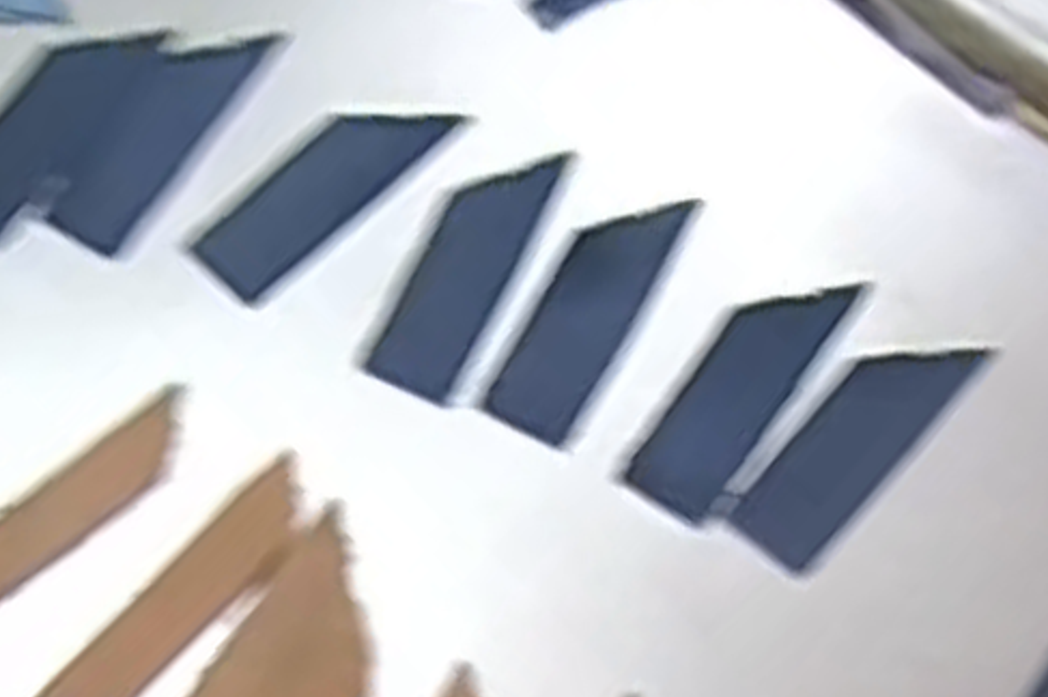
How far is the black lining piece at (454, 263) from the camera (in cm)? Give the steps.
Edges: (553, 156), (425, 399)
True span ≈ 6.1 cm
Apparent span = √((553 − 425)² + (399 − 156)²) = 275 px
Focal length ≈ 1710 px
Depth = focal length × true span / apparent span = 1710 × 6.1 / 275 = 37.9 cm
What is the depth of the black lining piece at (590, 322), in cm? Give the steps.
Edges: (687, 201), (548, 444)
True span ≈ 6.2 cm
Apparent span = √((687 − 548)² + (444 − 201)²) = 280 px
Depth = focal length × true span / apparent span = 1710 × 6.2 / 280 = 37.9 cm
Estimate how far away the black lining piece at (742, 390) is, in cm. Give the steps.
Edges: (842, 287), (683, 519)
True span ≈ 6.1 cm
Apparent span = √((842 − 683)² + (519 − 287)²) = 281 px
Depth = focal length × true span / apparent span = 1710 × 6.1 / 281 = 37.1 cm
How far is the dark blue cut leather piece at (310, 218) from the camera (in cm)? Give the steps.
Edges: (241, 300), (455, 115)
True span ≈ 6.4 cm
Apparent span = √((455 − 241)² + (300 − 115)²) = 283 px
Depth = focal length × true span / apparent span = 1710 × 6.4 / 283 = 38.7 cm
